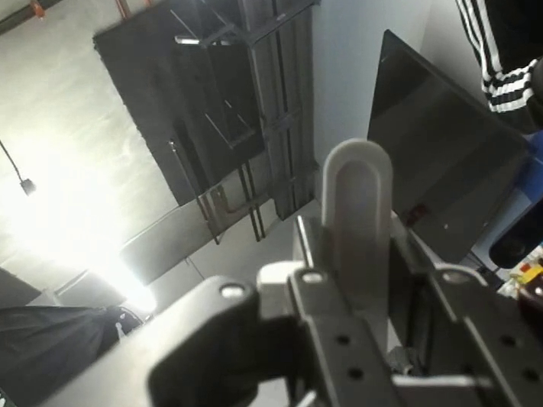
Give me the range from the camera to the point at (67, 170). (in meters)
Looks like 4.034m.
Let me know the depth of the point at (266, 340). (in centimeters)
Around 12.2cm.
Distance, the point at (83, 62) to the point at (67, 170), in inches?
My estimate is 36.4in.
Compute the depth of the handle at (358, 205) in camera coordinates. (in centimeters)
Somewhere near 15.6cm.
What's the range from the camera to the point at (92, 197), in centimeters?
About 441.7cm.
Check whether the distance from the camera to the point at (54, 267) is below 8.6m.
yes
